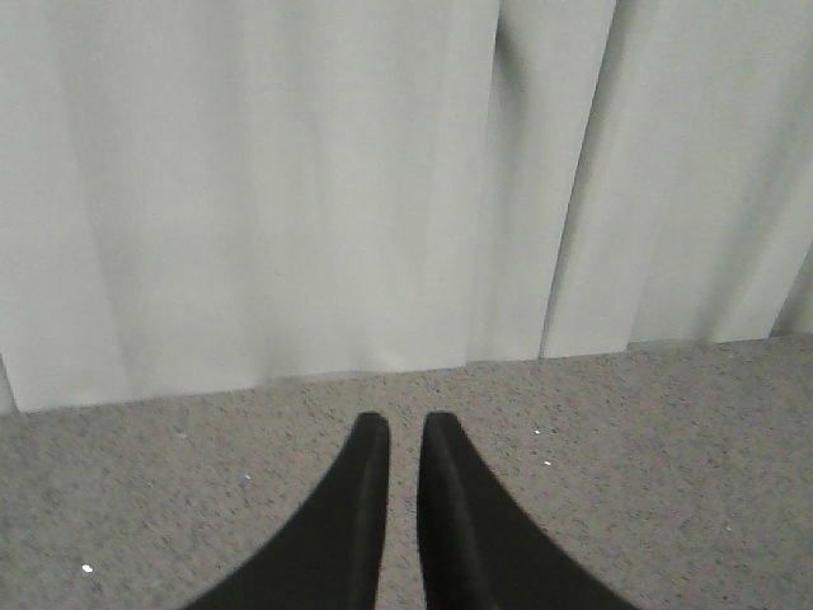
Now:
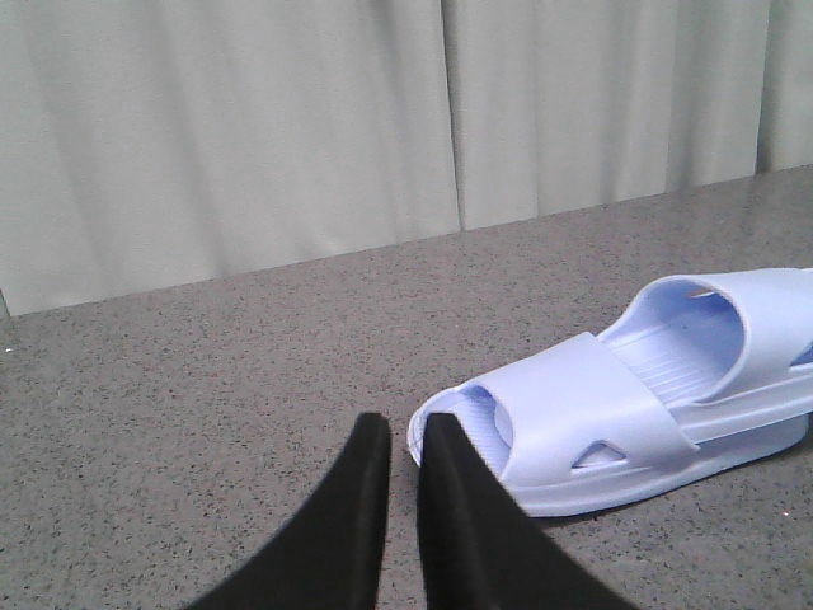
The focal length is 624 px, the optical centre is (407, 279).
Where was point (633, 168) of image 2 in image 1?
[744, 311]
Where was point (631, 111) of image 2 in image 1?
[764, 255]
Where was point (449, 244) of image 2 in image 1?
[526, 379]
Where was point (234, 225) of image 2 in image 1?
[290, 333]
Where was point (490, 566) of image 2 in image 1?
on the gripper
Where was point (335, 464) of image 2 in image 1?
on the gripper
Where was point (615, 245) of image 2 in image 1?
[719, 427]
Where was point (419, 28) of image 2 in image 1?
[556, 149]
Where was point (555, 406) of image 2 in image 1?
out of view
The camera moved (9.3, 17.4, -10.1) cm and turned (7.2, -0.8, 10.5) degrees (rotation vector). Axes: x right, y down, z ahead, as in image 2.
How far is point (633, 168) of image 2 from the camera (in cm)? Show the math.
Same point in image 1: (744, 311)
Lens distortion: small
Corrected for the turn = (744, 311) rotated by (-7.2, 0.8, -10.5) degrees = (766, 326)
Disparity in y = 326 - 168 = 158 px
Pixels from centre = 326 - 279 = 47 px
Depth = (focal length * move down - pixels from centre * move ahead) / disparity = (624 * 17.4 - 47 * (-10.1)) / 158 = (10857.6 - (-474.7)) / 158 = 11332.3 / 158 = 71.7 cm
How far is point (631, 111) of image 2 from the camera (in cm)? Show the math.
Same point in image 1: (764, 255)
Lens distortion: small
Corrected for the turn = (764, 255) rotated by (-7.2, 0.8, -10.5) degrees = (771, 267)
Disparity in y = 267 - 111 = 156 px
Pixels from centre = 267 - 279 = -12 px
Depth = (focal length * move down - pixels from centre * move ahead) / disparity = (624 * 17.4 - (-12) * (-10.1)) / 156 = (10857.6 - 121.2) / 156 = 10736.4 / 156 = 68.8 cm
